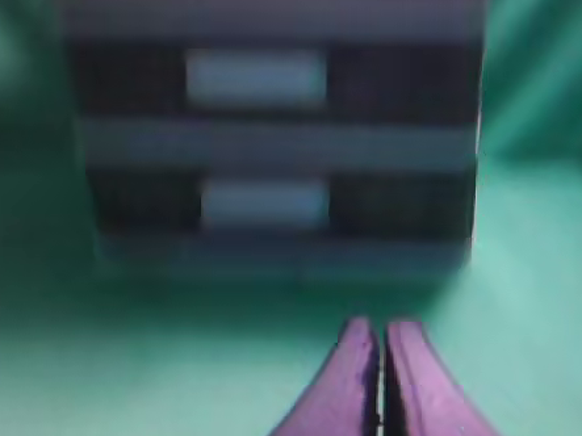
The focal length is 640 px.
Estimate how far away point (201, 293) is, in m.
0.51
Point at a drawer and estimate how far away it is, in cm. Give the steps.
Location: (334, 83)
Endpoints: (72, 82), (478, 85)
Span in the image = √((478 − 72)² + (85 − 82)²) = 406 px
True span ≈ 31.3 cm
Depth = focal length × true span ÷ span in the image = 640 × 31.3 ÷ 406 = 49.3 cm
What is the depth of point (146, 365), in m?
0.44
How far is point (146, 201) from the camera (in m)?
0.54
